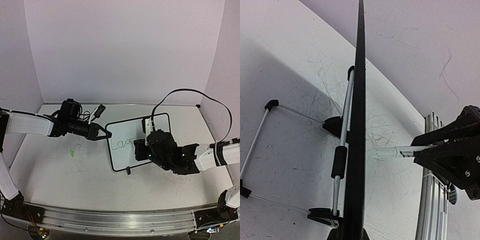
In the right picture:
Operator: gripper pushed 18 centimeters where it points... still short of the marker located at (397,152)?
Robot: No
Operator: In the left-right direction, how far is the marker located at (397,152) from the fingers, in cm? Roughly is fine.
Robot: right 4
